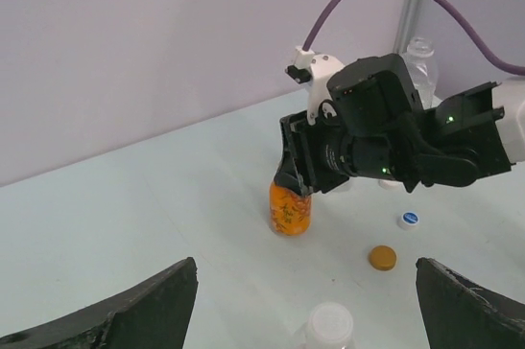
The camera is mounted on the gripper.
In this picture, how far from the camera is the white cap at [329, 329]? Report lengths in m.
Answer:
Maybe 0.258 m.
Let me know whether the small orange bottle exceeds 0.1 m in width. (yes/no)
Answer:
no
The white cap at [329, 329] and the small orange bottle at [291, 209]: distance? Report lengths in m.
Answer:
Around 0.300 m.
